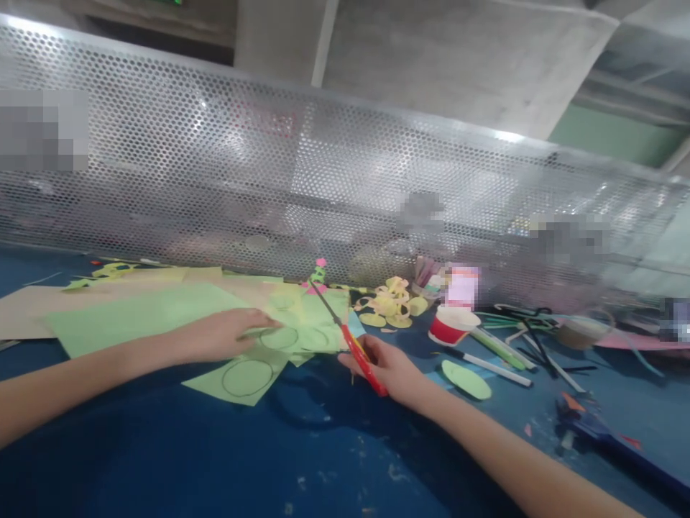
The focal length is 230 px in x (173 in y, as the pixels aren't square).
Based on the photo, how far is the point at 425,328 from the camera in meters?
0.459

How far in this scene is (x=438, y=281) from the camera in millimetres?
512

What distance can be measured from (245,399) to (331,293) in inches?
11.76

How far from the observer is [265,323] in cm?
31.0

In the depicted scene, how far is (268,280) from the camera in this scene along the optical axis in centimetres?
51.3

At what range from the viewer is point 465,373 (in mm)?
342

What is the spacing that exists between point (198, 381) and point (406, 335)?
1.074 ft

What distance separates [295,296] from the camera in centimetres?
47.0

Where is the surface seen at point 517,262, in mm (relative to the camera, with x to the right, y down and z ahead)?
(784, 23, 1057)

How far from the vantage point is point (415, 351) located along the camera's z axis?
0.376 metres

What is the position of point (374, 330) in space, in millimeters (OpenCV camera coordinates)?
(53, 174, 415)

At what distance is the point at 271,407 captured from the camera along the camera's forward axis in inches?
9.18

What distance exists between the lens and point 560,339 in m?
0.524

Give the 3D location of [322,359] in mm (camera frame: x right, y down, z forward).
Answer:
(-32, 190, 320)
